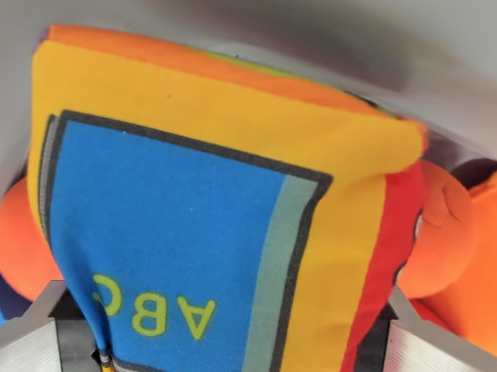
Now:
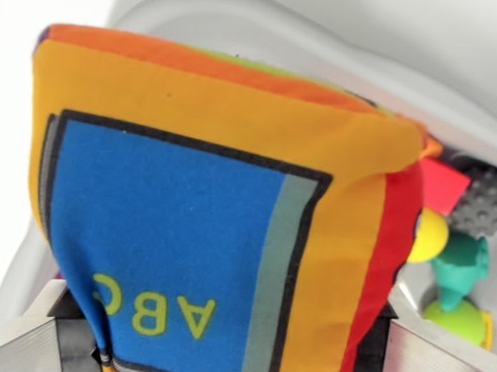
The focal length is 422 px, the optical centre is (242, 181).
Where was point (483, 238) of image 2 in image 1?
out of view
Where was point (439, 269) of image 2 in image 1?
out of view
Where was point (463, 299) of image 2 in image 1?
out of view
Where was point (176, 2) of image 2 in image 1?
out of view
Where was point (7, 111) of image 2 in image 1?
out of view
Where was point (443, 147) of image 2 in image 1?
out of view
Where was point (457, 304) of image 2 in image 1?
out of view
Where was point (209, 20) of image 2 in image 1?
out of view
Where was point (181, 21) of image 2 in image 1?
out of view
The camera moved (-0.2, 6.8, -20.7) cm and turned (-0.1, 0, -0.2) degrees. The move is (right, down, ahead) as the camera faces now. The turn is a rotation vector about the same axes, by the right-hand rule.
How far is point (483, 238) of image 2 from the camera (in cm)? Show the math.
In image 1: out of view, so can't triangulate
Estimated depth ≈ 43.3 cm
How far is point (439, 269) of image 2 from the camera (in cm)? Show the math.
In image 1: out of view, so can't triangulate
Estimated depth ≈ 43.0 cm
